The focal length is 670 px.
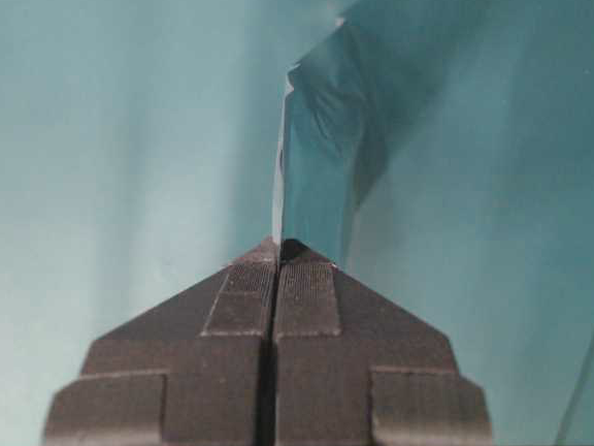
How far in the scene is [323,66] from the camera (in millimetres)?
288

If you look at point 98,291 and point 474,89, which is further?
point 98,291

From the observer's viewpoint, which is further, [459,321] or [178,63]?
[459,321]

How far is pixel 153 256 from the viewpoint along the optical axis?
12.96 inches

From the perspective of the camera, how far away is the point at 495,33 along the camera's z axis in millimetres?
285

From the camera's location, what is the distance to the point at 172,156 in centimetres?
31.0

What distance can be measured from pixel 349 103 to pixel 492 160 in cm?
7.1

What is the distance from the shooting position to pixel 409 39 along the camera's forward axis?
0.29 m

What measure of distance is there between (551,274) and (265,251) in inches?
8.87

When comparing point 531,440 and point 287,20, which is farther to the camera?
point 531,440

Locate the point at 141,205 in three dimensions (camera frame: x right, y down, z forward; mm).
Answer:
(-74, -8, 320)

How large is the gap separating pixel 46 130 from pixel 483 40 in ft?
0.65

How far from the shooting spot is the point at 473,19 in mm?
283

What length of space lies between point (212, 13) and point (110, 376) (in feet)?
0.76

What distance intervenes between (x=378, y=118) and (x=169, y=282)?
131 millimetres

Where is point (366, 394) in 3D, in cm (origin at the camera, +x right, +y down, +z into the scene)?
(0.8, 2.0, 7.8)

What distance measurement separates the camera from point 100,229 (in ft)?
1.07

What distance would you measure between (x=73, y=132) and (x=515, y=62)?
0.652ft

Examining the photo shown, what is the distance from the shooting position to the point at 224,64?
0.29m

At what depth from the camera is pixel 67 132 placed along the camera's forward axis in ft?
1.01

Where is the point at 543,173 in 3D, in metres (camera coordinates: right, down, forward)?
(0.112, -0.022, 0.307)
